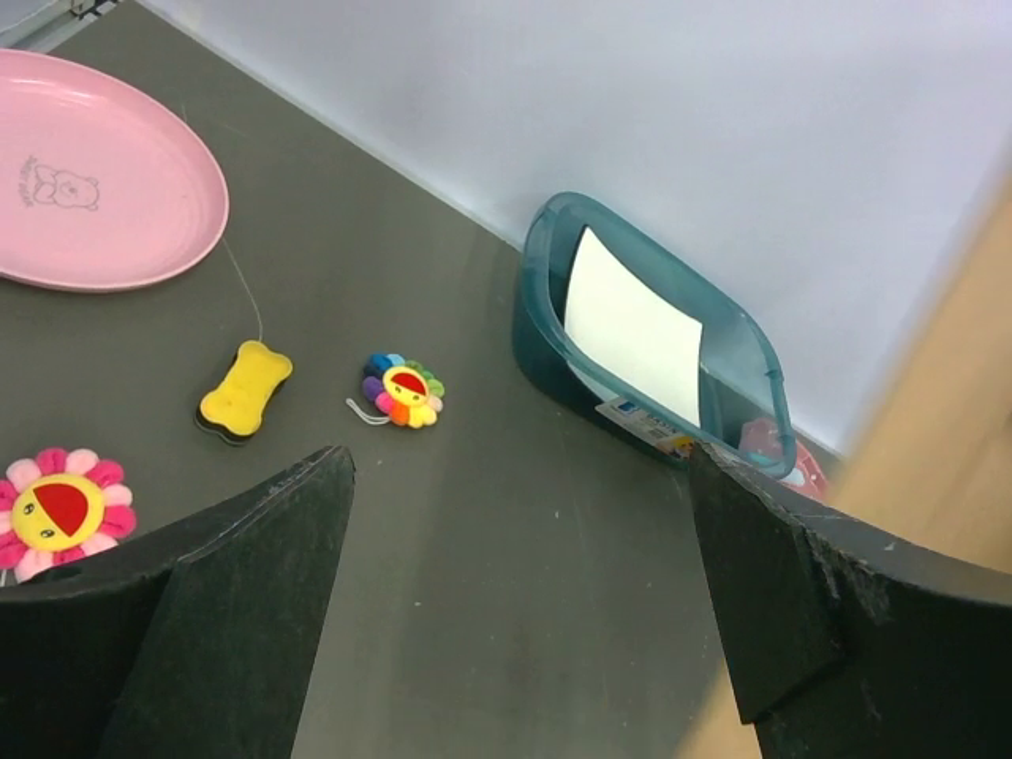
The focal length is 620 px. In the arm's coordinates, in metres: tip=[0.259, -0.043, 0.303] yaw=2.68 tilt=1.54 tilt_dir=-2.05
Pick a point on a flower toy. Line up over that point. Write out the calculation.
Flower toy: pixel (402, 388)
Where the gripper would land: (216, 681)
Offset right in the image ~ 0.073 m
Offset up in the image ~ 0.219 m
Image right, in the arm's axes = (cos(yaw), sin(yaw)) = (cos(2.68), sin(2.68)) = (-0.895, 0.445)
Image up, in the arm's axes = (-sin(yaw), cos(yaw)) = (-0.445, -0.895)
Move = offset right * image right + offset up * image up = 0.073 * (-0.895, 0.445) + 0.219 * (-0.445, -0.895) = (-0.163, -0.164) m
Goal = tip + move = (0.259, -0.043) + (-0.163, -0.164) = (0.096, -0.207) m
Distance to move = sqrt((-0.163)**2 + (-0.164)**2) = 0.231 m
Lined up to begin with (within 0.02 m)? 0.231 >= 0.02, so no
